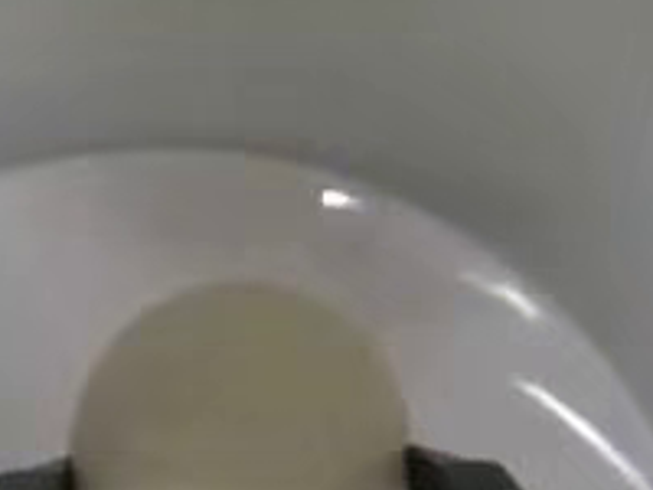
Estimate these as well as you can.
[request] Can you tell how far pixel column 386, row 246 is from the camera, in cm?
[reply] 29.1 cm, roughly.
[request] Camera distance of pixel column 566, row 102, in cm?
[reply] 33.6 cm or so.
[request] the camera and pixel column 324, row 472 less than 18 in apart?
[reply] Yes
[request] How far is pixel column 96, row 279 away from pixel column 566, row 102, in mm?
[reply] approx 156 mm
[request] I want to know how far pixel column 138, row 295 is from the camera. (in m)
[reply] Around 0.274 m.
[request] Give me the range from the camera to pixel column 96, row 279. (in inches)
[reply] It's 10.6 in away.
